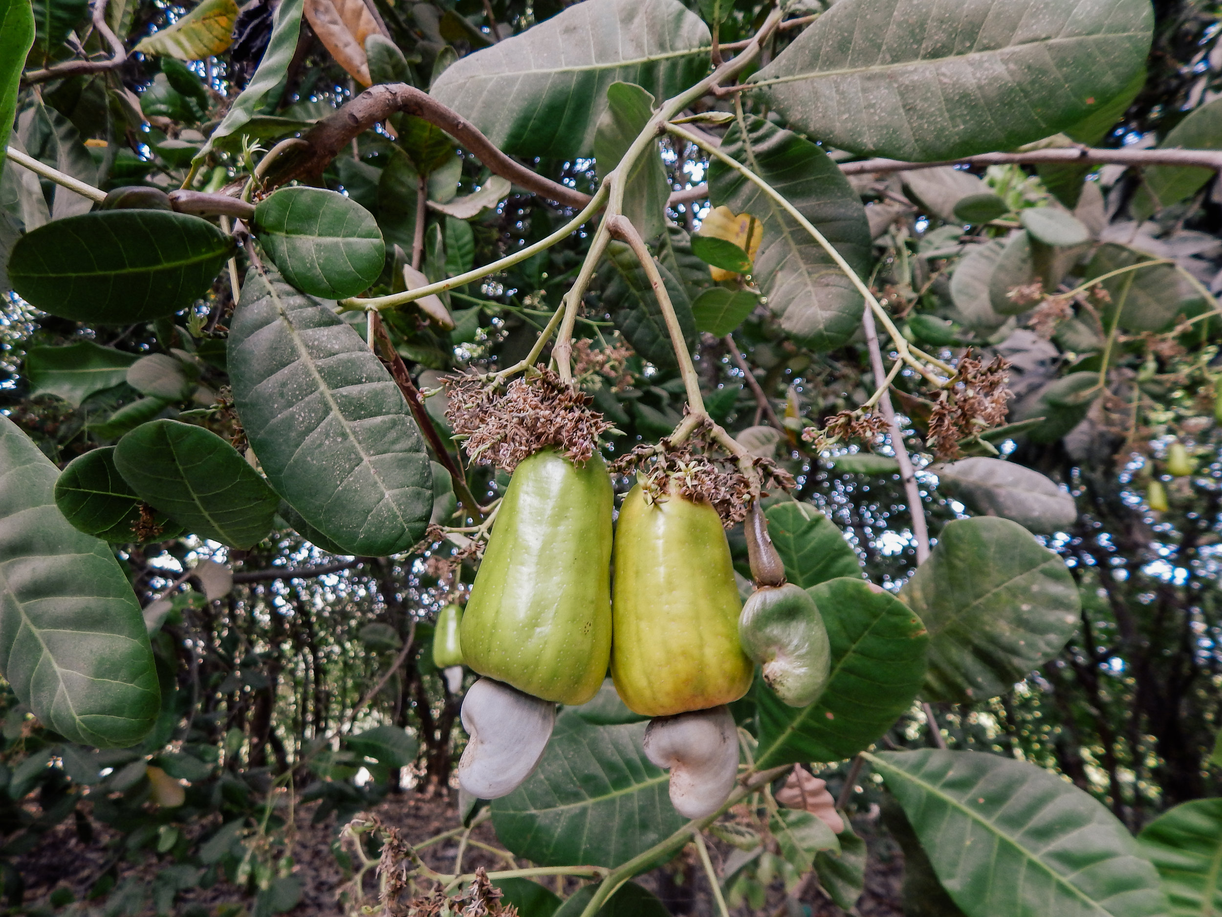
- Could you tell me the width of the cashew nut at (502, 737)? [cm]
- 2.2 cm.
- Measure the brown dried inflorescence at (702, 475) for me, longest side. [cm]
- 5.0 cm.
- To grasp the cashew fruit cluster at (624, 629), what opening width is needed? [cm]
- 10.2 cm.
- Judging by the image, how wide do you think the thick brown branch at (419, 108) is? [cm]
- 0.9 cm.
